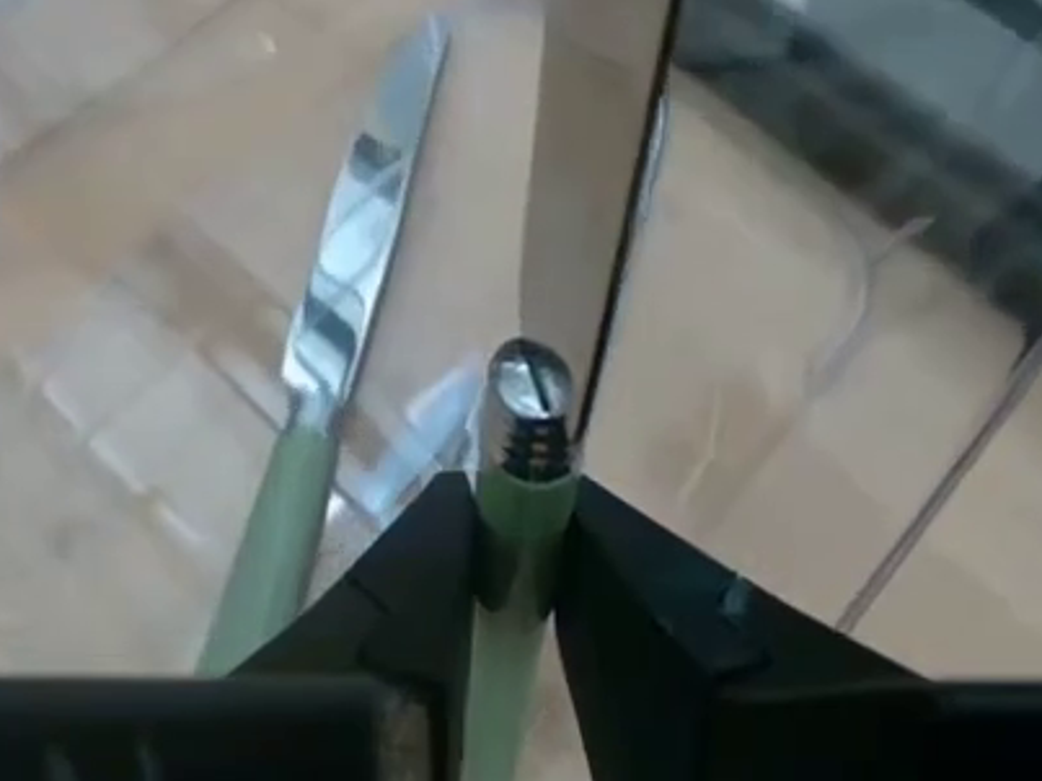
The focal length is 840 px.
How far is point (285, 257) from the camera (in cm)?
20.7
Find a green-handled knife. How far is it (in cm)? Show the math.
Pixel: (327, 342)
Opposite edges: (289, 338), (364, 358)
Size in pixels = sqrt((364 - 289)**2 + (358 - 338)**2) = 78 px
True size ~ 1.9 cm
Distance from the camera = focal length * true size / size in pixels = 840 * 1.9 / 78 = 20.5 cm
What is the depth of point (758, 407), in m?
0.189
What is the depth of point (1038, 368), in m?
0.191
